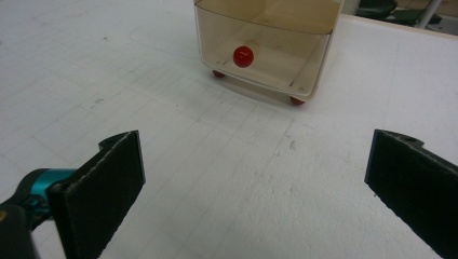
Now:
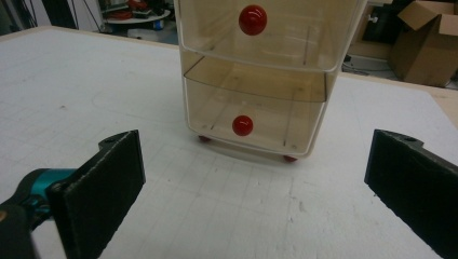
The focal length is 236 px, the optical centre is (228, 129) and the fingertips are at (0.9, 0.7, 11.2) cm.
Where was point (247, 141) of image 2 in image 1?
[251, 77]
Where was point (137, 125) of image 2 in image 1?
[162, 58]
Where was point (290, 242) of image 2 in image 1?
[269, 171]
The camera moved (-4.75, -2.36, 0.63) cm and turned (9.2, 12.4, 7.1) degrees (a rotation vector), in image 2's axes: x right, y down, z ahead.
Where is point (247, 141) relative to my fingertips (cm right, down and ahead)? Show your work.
In image 1: (251, 77)
Lens distortion: small
With the camera's turn undone = (251, 77) rotated by (-9.2, -12.4, -7.1) degrees = (196, 116)
Parallax in x = 196 − 247 = -51 px
Pixels from centre = 196 − 228 = -32 px
Depth = (focal length × move right − pixels from centre × move ahead) / parallax = (236 × (-4.75) − (-32) × 0.63) / (-51) = (-1121 − (-20.16)) / (-51) = -1100.84 / (-51) = 21.6 cm
Right of the camera = (x − centre x) × depth / focal length = (247 − 228) × 21.6 / 236 = 1.7 cm
Down from the camera = (y − centre y) × depth / focal length = (141 − 129) × 21.6 / 236 = 1.1 cm
From the fingertips = (right, down, depth) − fingertips = (1.7, 1.1, 21.6) − (0.9, 0.7, 11.2) = (0.8, 0.4, 10.4) cm
Would closing now pinch that exact spot? no
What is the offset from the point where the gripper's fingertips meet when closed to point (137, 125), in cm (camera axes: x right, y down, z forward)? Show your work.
In image 1: (162, 58)
Lens distortion: small
With the camera's turn undone = (162, 58) rotated by (-9.2, -12.4, -7.1) degrees = (99, 106)
Parallax in x = 99 − 137 = -38 px
Pixels from centre = 99 − 228 = -129 px
Depth = (focal length × move right − pixels from centre × move ahead) / parallax = (236 × (-4.75) − (-129) × 0.63) / (-38) = (-1121 − (-81.27)) / (-38) = -1039.73 / (-38) = 27.4 cm
Right of the camera = (x − centre x) × depth / focal length = (137 − 228) × 27.4 / 236 = -10.6 cm
Down from the camera = (y − centre y) × depth / focal length = (125 − 129) × 27.4 / 236 = -0.5 cm
From the fingertips = (right, down, depth) − fingertips = (-10.6, -0.5, 27.4) − (0.9, 0.7, 11.2) = (-11.5, -1.2, 16.2) cm
Would closing now pinch that exact spot? no
